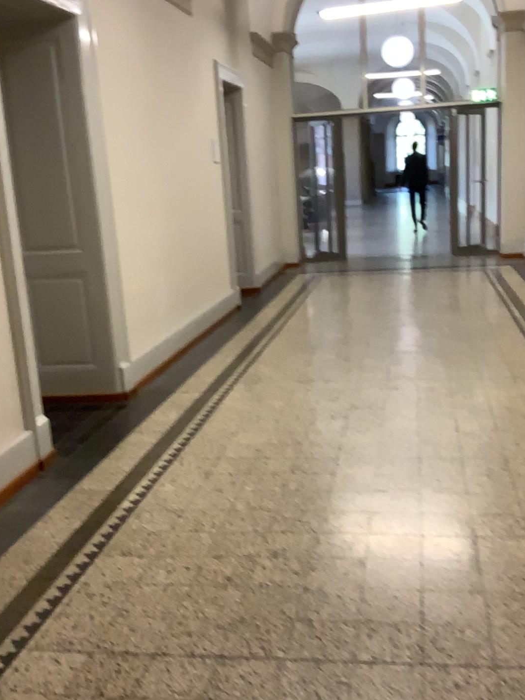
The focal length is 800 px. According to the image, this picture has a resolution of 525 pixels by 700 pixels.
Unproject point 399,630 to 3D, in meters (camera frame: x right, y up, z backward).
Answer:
(0.42, -0.86, -2.44)

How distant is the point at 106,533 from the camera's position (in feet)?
10.6

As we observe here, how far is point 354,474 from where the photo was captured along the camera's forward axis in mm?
3670

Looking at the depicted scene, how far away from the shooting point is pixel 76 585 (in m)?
2.85

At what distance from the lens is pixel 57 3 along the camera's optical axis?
4293 mm

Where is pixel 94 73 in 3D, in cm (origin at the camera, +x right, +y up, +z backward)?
(-100, 166, -479)

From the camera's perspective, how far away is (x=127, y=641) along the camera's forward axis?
2.50 m

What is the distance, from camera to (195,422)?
15.1 ft

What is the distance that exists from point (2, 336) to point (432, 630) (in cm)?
234

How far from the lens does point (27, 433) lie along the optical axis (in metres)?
3.88

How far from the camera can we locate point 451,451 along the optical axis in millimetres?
3845

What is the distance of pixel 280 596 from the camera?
8.80 feet

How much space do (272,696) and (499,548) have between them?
3.63ft

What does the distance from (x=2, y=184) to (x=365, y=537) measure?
2.30 m

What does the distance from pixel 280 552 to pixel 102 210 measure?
2.75m

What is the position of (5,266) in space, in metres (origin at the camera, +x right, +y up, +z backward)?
(-1.20, 0.39, -3.76)
